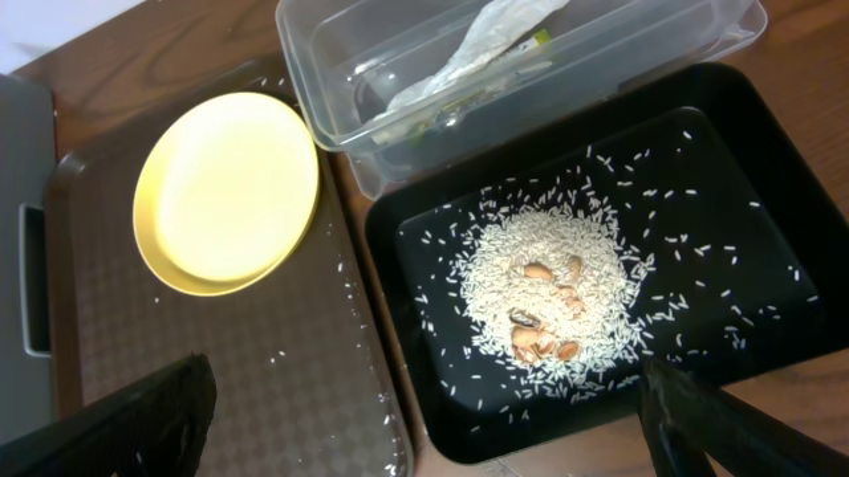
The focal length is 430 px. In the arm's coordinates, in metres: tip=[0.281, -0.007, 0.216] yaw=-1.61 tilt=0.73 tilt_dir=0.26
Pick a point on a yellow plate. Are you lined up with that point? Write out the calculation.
Yellow plate: at (227, 186)
Where the gripper would land if lowered vertically: (501, 365)
Error right in the image ≈ -0.238 m
Error up in the image ≈ 0.152 m
Image right, in the arm's axes = (cos(yaw), sin(yaw)) = (cos(-1.61), sin(-1.61)) = (-0.039, -0.999)
Image up, in the arm's axes = (-sin(yaw), cos(yaw)) = (0.999, -0.039)
Move = error right * image right + error up * image up = -0.238 * (-0.039, -0.999) + 0.152 * (0.999, -0.039) = (0.161, 0.232) m
Goal = tip + move = (0.281, -0.007) + (0.161, 0.232) = (0.442, 0.225) m
Length of the move = sqrt(0.161^2 + 0.232^2) = 0.282 m
Lined up (within 0.02 m)? 0.282 >= 0.02, so no
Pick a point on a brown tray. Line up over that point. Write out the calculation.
Brown tray: at (265, 384)
Where the gripper would land if lowered vertically: (501, 365)
Error right in the image ≈ -0.184 m
Error up in the image ≈ -0.018 m
Image right, in the arm's axes = (cos(yaw), sin(yaw)) = (cos(-1.61), sin(-1.61)) = (-0.039, -0.999)
Image up, in the arm's axes = (-sin(yaw), cos(yaw)) = (0.999, -0.039)
Move = error right * image right + error up * image up = -0.184 * (-0.039, -0.999) + (-0.018) * (0.999, -0.039) = (-0.011, 0.185) m
Goal = tip + move = (0.281, -0.007) + (-0.011, 0.185) = (0.270, 0.178) m
Length of the move = sqrt((-0.011)^2 + 0.185^2) = 0.185 m
Lined up to begin with (within 0.02 m)? 0.185 >= 0.02, so no
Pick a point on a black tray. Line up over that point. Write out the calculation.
Black tray: at (743, 171)
Where the gripper would land if lowered vertically: (501, 365)
Error right in the image ≈ 0.169 m
Error up in the image ≈ 0.130 m
Image right, in the arm's axes = (cos(yaw), sin(yaw)) = (cos(-1.61), sin(-1.61)) = (-0.039, -0.999)
Image up, in the arm's axes = (-sin(yaw), cos(yaw)) = (0.999, -0.039)
Move = error right * image right + error up * image up = 0.169 * (-0.039, -0.999) + 0.130 * (0.999, -0.039) = (0.123, -0.174) m
Goal = tip + move = (0.281, -0.007) + (0.123, -0.174) = (0.404, -0.181) m
Length of the move = sqrt(0.123^2 + (-0.174)^2) = 0.213 m
Lined up to begin with (within 0.02 m)? 0.213 >= 0.02, so no
